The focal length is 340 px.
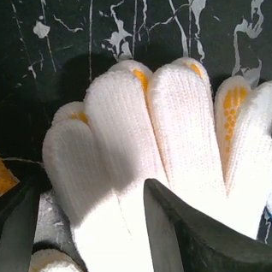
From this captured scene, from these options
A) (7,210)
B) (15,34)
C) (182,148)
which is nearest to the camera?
(7,210)

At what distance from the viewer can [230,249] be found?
75 millimetres

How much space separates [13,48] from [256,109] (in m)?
0.115

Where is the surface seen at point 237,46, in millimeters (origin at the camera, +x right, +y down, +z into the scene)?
(54, -48, 191)

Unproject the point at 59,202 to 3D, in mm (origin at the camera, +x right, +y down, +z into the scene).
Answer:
(-34, 29, 144)

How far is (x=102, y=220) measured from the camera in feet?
0.504

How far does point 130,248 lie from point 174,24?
0.113 m

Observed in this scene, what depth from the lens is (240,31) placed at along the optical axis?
0.190 m

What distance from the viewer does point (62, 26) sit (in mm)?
140

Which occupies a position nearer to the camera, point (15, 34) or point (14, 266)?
point (14, 266)

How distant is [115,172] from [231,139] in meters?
0.064

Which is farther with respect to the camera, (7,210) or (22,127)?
(22,127)

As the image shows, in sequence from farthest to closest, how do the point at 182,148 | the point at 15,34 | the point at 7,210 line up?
1. the point at 182,148
2. the point at 15,34
3. the point at 7,210

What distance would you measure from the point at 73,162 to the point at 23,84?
0.127ft

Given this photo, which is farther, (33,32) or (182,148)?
(182,148)

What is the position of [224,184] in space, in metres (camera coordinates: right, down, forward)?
(0.046, 0.026, 0.185)

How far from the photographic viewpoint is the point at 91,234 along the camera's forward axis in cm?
15.3

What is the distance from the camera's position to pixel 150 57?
0.541ft

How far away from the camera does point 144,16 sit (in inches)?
6.23

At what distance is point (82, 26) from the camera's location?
0.144 meters

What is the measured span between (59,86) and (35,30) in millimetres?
25

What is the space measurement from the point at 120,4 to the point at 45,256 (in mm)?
122

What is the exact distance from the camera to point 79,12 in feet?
0.467
